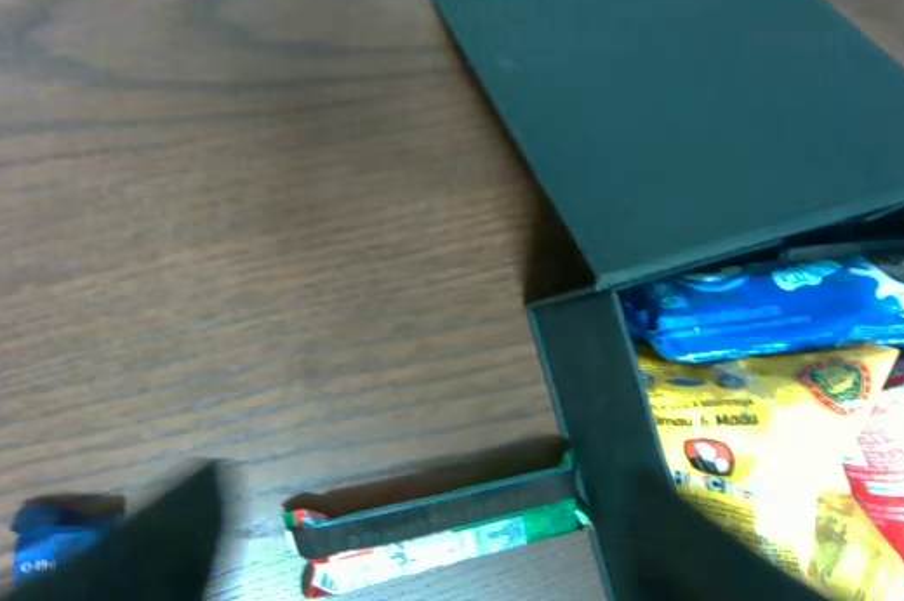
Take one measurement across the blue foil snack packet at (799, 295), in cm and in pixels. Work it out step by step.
True size ≈ 3.7 cm
Edges: (796, 260), (804, 350)
Size in the image = √((804 - 796)² + (350 - 260)²) = 90 px
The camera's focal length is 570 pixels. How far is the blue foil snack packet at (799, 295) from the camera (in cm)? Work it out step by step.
Depth = focal length · true size / size in the image = 570 · 3.7 / 90 = 23.4 cm
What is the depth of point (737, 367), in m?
0.224
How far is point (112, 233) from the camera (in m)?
0.254
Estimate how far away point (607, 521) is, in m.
0.259
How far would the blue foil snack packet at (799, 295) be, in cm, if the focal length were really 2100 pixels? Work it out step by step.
Depth = focal length · true size / size in the image = 2100 · 3.7 / 90 = 86.3 cm
